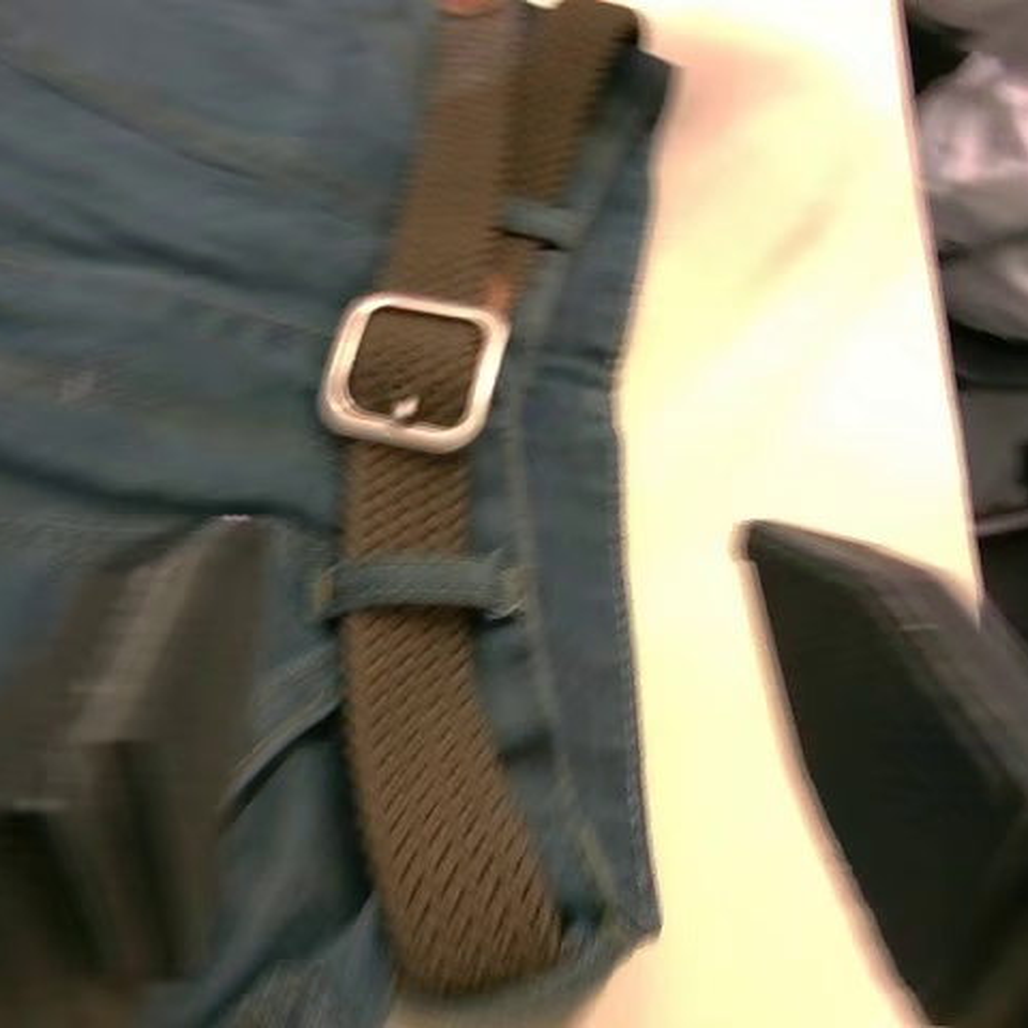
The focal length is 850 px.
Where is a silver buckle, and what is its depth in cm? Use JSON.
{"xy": [356, 422], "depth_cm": 20.2}
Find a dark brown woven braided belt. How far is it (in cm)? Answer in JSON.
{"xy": [412, 497], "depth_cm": 20.0}
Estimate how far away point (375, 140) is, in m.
0.281
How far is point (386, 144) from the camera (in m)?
0.281
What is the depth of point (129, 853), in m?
0.059
